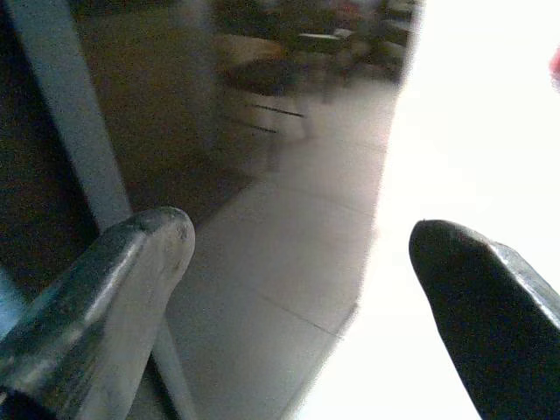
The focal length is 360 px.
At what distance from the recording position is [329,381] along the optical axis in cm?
77.2

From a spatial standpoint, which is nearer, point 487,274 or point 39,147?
point 487,274

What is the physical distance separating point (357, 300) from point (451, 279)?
82.2 cm

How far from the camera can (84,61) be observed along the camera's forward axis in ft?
0.51

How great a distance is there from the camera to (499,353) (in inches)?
2.71

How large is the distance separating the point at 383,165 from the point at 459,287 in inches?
25.62

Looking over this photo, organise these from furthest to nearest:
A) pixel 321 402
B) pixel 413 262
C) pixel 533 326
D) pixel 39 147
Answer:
pixel 321 402 → pixel 39 147 → pixel 413 262 → pixel 533 326

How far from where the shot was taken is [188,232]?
9.9 cm

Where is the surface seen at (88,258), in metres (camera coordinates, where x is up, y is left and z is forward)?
(-0.010, 0.036, 0.066)

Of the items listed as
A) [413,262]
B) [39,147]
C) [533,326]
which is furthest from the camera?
[39,147]

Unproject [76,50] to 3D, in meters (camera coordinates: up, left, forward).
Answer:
(0.067, 0.087, 0.151)

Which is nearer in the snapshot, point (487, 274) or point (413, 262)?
point (487, 274)

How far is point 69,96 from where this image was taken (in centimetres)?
15.8

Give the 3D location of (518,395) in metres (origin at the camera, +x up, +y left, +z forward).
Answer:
(-0.035, -0.044, 0.065)

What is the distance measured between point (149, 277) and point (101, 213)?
0.14 metres

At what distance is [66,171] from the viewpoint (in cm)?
17.1

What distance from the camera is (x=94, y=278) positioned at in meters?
0.06

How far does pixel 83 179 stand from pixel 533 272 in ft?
0.61

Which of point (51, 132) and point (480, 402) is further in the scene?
point (51, 132)

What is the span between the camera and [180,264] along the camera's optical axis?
9.4cm

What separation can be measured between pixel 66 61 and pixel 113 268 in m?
0.13

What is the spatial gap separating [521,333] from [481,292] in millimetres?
11

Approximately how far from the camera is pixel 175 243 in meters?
0.09
